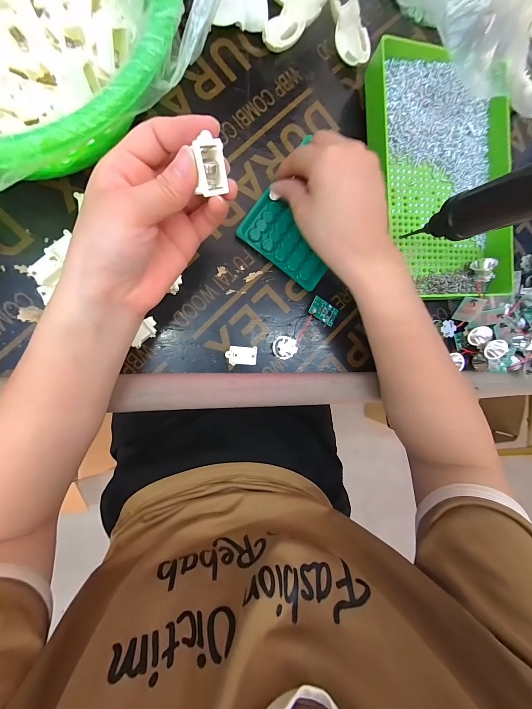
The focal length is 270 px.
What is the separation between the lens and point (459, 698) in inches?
5.80

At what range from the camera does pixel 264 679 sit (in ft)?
0.528

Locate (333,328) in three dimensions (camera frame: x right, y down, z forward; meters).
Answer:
(0.072, -0.028, 0.292)

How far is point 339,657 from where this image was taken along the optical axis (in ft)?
0.557

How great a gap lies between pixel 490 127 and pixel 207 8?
30.7cm

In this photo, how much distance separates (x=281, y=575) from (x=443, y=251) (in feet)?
1.148

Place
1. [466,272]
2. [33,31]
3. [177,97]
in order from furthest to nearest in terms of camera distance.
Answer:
[466,272]
[177,97]
[33,31]

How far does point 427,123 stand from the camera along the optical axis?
0.928 feet

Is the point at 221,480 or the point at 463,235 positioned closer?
the point at 463,235

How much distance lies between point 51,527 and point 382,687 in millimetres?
282

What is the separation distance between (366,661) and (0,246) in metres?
0.400

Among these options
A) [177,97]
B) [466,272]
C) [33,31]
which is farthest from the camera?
[466,272]

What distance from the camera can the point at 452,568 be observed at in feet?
0.665

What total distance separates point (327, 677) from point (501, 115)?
50.5 cm

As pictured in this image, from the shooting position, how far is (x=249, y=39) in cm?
26.7

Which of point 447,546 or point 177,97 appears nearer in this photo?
point 447,546

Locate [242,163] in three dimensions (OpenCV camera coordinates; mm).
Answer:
(-23, -188, 268)

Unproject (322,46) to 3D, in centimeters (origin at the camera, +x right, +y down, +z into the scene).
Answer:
(5.9, -31.9, 28.2)

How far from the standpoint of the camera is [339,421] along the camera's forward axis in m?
1.119

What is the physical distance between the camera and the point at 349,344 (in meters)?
0.296

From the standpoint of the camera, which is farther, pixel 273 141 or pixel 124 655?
pixel 273 141

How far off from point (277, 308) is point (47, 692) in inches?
11.70

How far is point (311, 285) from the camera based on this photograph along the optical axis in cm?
28.0
